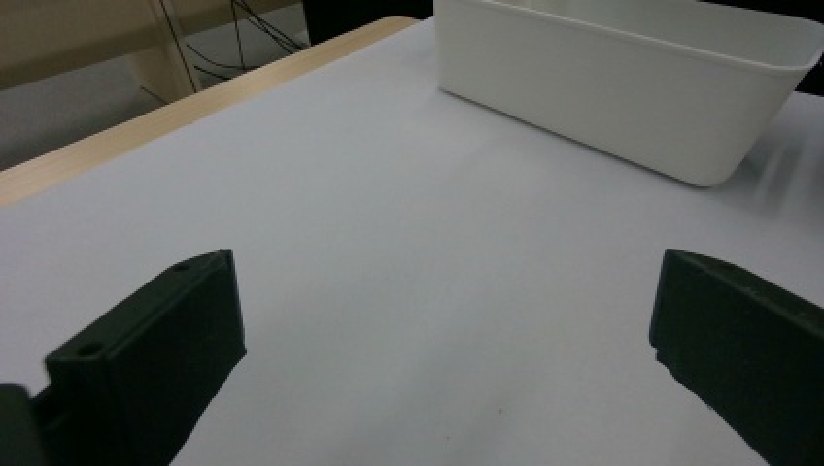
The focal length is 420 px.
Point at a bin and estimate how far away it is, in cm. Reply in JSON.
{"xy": [622, 92], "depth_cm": 30.2}
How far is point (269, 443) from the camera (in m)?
0.188
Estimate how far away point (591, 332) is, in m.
0.230
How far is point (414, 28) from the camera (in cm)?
57.2
